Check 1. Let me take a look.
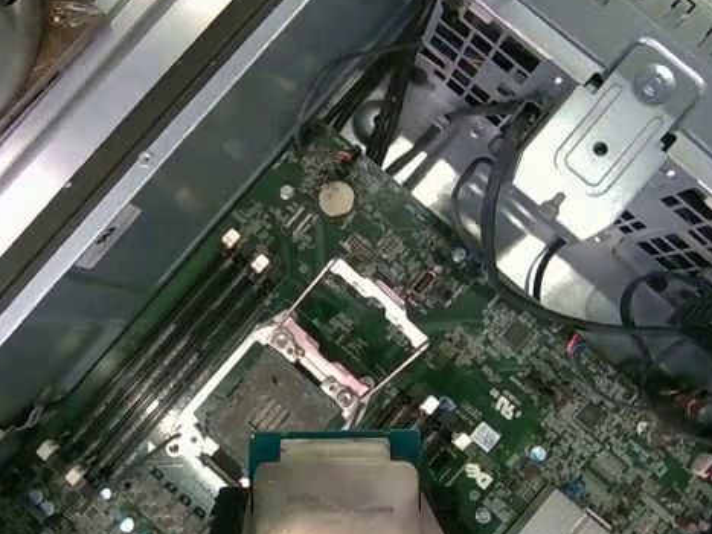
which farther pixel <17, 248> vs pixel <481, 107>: pixel <481, 107>
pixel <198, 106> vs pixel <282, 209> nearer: pixel <198, 106>
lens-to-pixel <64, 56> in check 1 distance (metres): 0.35
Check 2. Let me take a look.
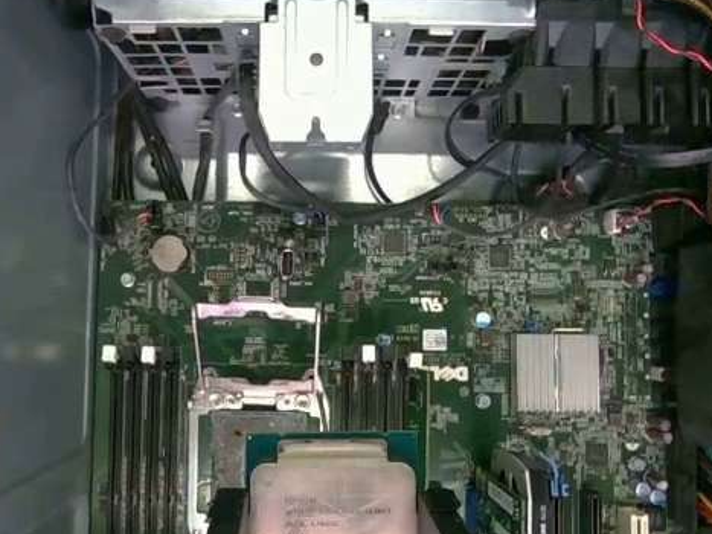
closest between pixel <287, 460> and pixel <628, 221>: pixel <287, 460>
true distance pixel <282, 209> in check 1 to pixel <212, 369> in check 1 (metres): 0.10
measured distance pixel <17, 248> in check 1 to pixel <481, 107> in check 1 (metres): 0.25
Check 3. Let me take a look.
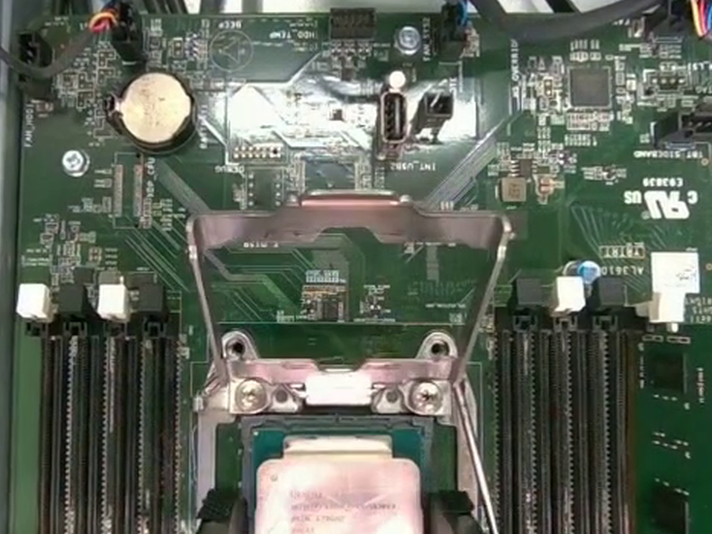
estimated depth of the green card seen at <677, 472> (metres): 0.15
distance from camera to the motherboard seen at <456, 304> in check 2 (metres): 0.34
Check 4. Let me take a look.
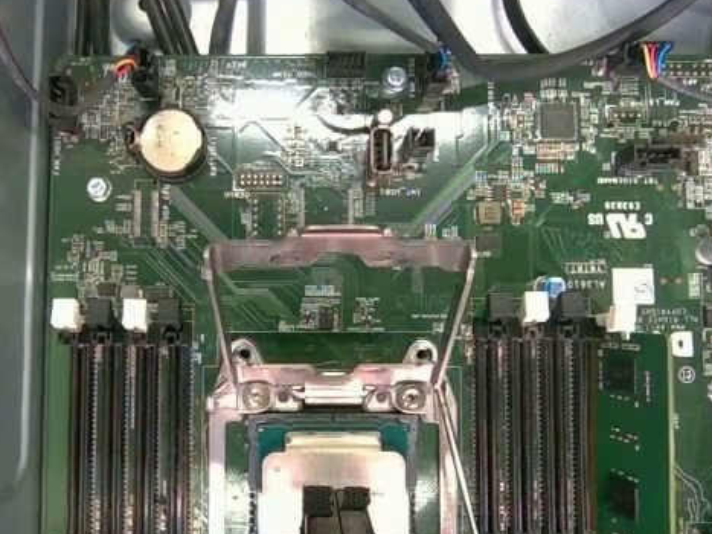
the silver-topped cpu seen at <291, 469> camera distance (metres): 0.17
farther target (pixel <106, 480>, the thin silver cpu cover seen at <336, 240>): pixel <106, 480>
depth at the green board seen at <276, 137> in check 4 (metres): 0.19
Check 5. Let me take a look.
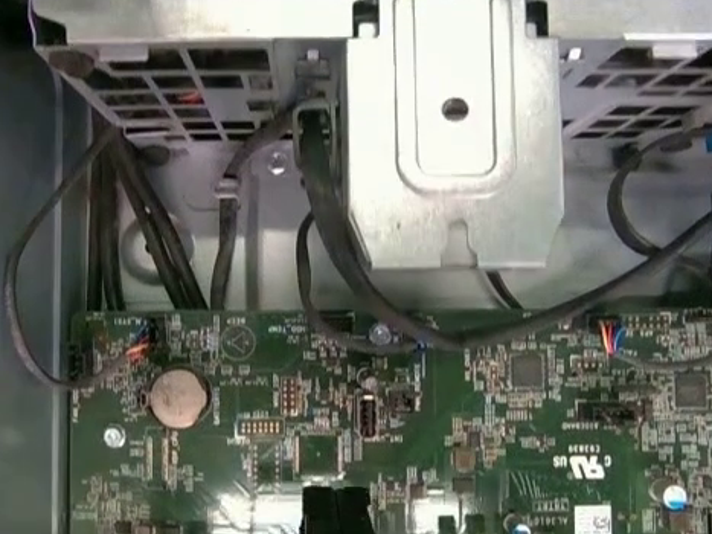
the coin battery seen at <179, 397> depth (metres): 0.20
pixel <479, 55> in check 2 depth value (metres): 0.30
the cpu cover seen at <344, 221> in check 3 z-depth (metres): 0.17
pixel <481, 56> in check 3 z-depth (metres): 0.18
